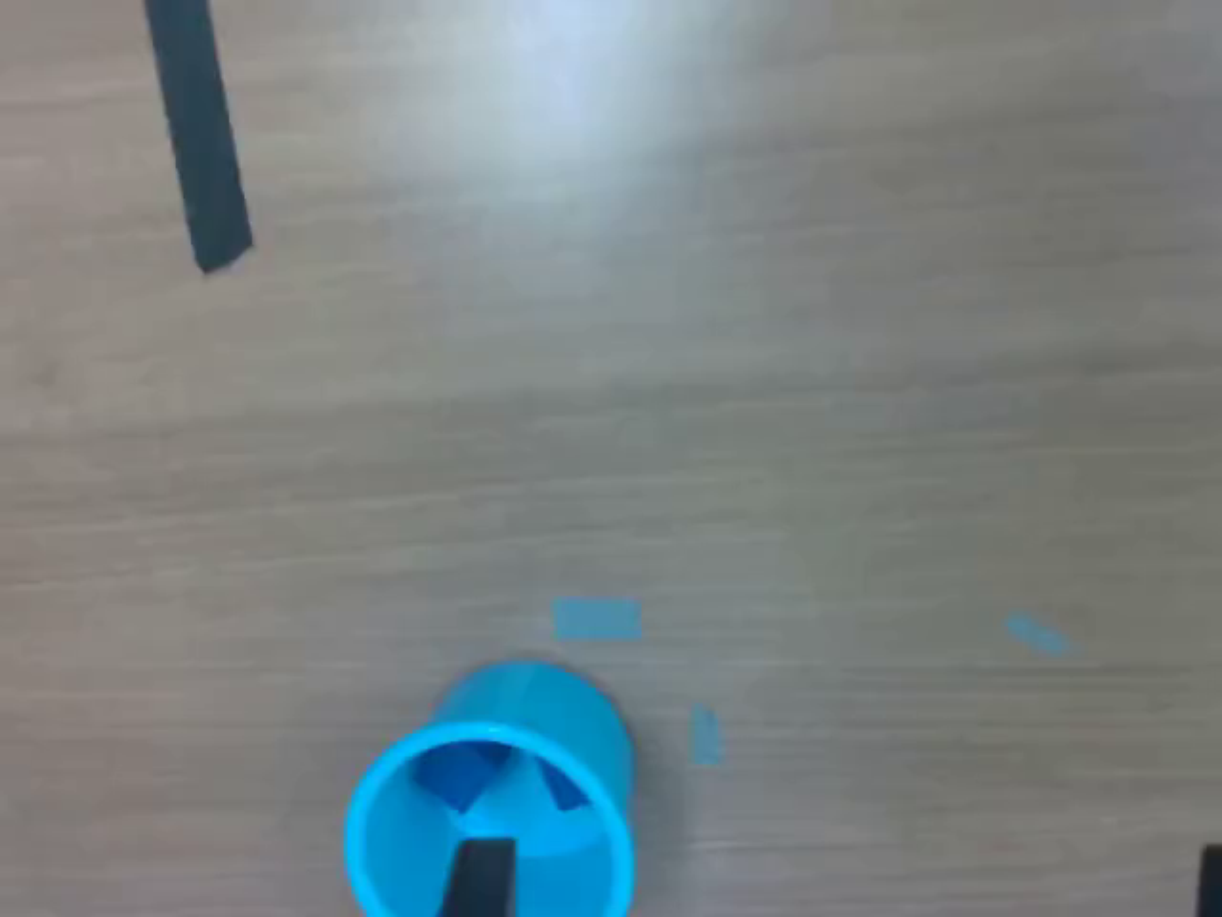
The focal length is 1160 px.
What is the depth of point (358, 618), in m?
0.460
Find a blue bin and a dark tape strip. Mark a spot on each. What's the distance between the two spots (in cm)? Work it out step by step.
Blue bin: pixel (545, 755), depth ≈ 38.3 cm
Dark tape strip: pixel (188, 104), depth ≈ 41.5 cm
Gap in the image plane ≈ 25.6 cm
Depth gap = 41.5 − 38.3 = 3.2 cm
Straight-line distance = √(gap in the image plane² + depth gap²) = √(25.6² + 3.2²) = 25.8 cm
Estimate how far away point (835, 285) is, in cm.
40.1
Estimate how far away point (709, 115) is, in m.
0.392
